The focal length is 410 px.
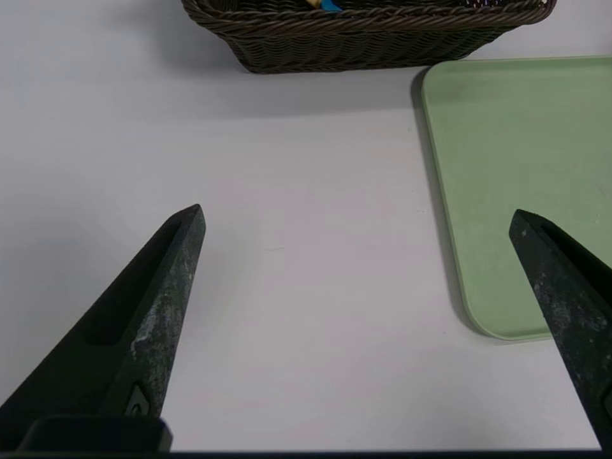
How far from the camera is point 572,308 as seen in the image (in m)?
0.09

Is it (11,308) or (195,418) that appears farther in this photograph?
(11,308)

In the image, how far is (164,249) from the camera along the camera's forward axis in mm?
104

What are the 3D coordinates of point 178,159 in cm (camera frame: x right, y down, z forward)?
(-11.4, -6.3, 37.5)

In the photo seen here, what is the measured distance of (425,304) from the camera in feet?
1.11

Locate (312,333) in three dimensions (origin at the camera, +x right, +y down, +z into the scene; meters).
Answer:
(0.006, 0.083, 0.329)

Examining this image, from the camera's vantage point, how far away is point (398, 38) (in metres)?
0.34

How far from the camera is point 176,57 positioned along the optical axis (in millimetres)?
411

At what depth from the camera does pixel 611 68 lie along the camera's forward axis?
420 millimetres

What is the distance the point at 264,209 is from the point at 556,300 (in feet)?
0.93

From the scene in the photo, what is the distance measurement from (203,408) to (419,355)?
17.2cm

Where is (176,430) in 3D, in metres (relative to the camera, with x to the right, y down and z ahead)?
(-0.095, 0.148, 0.305)

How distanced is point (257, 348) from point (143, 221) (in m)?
0.14

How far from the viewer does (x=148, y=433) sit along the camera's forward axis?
5.9cm

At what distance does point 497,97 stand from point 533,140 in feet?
0.18

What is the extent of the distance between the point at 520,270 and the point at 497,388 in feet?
0.33

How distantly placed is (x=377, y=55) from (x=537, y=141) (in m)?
0.18

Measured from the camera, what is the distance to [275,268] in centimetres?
34.5

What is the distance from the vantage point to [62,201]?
0.36m

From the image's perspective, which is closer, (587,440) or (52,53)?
(587,440)

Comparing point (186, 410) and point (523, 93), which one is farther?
point (523, 93)
